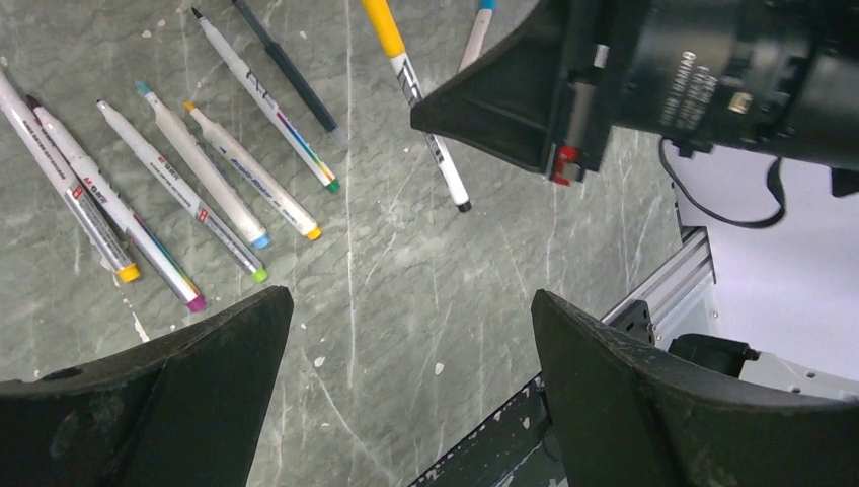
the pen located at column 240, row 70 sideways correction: left by 112 millimetres
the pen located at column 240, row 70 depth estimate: 268 millimetres
